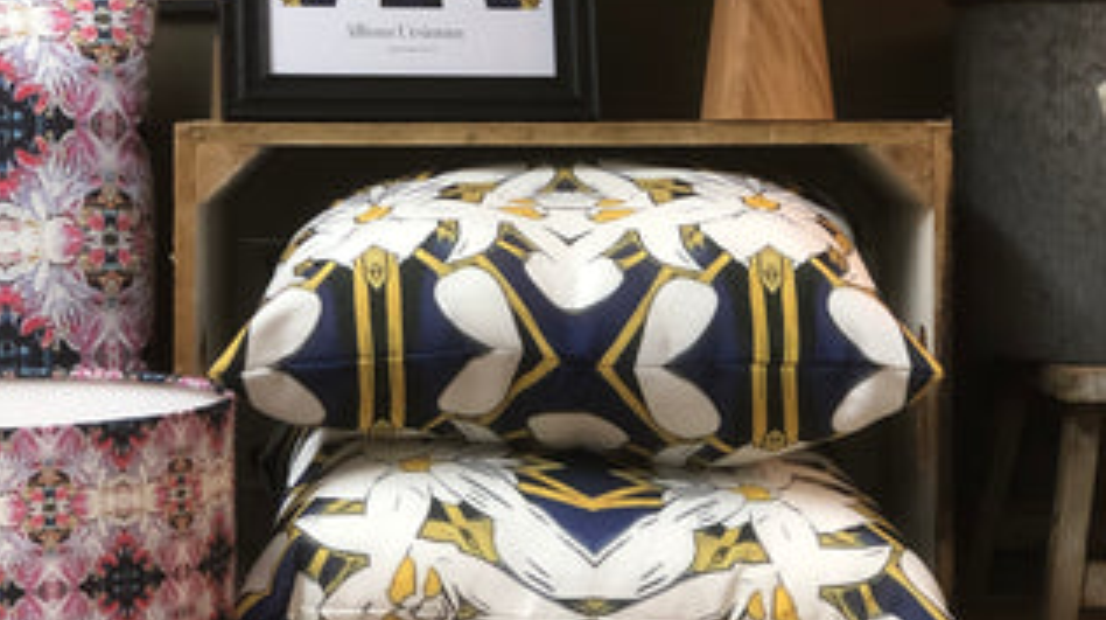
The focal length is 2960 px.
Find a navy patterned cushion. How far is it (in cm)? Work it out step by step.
Pixel: (579, 317)
Endpoints: (257, 310), (929, 352)
Size in pixels = √((929 - 257)² + (352 - 310)²) = 673 px
Actual size ≈ 40.8 cm
Depth = focal length · actual size / size in pixels = 2960 · 40.8 / 673 = 179.4 cm
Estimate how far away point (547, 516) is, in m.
1.80
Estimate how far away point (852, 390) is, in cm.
178.9
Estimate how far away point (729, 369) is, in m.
1.78
